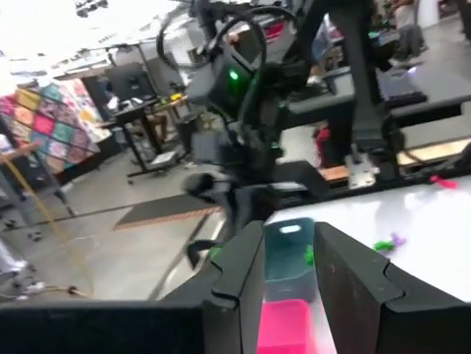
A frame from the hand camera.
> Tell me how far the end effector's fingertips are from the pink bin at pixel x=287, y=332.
34.2 centimetres.
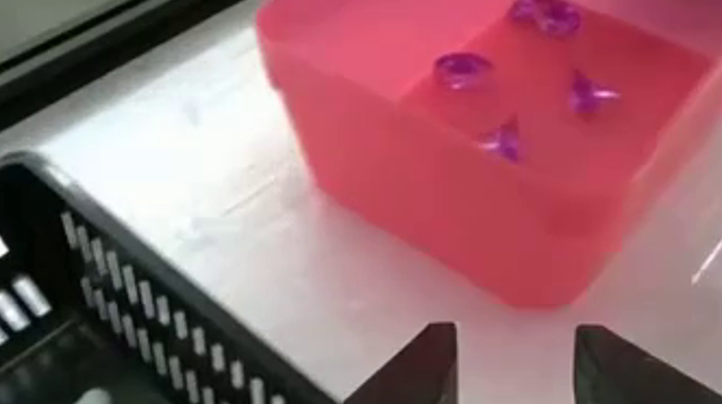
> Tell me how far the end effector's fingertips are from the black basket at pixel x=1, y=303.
16.3 centimetres.
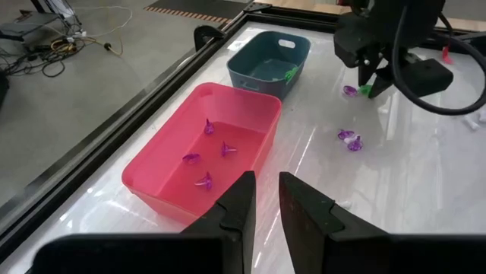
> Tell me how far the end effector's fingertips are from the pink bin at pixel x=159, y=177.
23.4 centimetres.
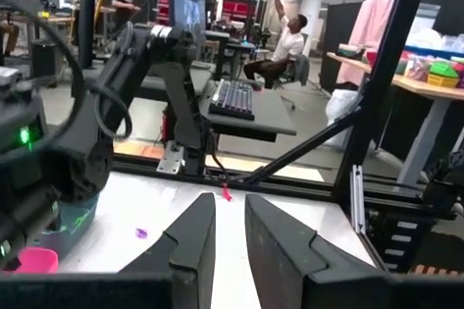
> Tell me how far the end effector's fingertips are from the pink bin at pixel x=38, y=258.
39.2 centimetres.
